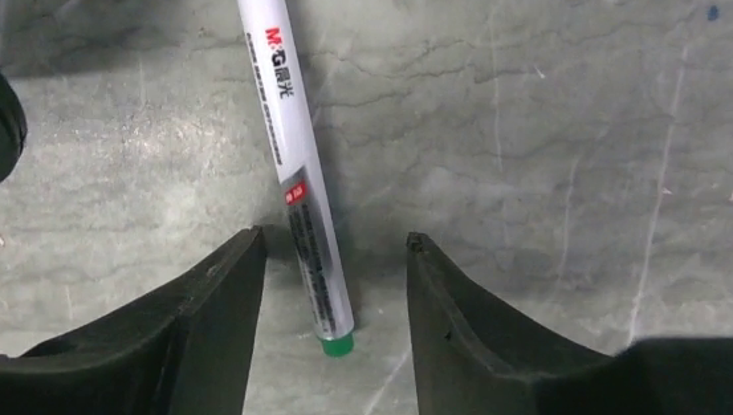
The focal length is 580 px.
If I'm looking through this camera, how far away is the spot at 556,328 (inches)? Number only.
Answer: 6.6
If I'm looking through this camera, how far away is the spot at 672,65 (inches)? Number only.
Answer: 5.2
If I'm looking through this camera, how far away is the spot at 143,17 (inches)? Number only.
Answer: 5.0
If I'm looking through this camera, how far away is the spot at 49,119 (inches)? Number only.
Answer: 5.5
If I'm looking through this camera, how far away is the spot at 603,202 (inches)? Number only.
Answer: 5.9
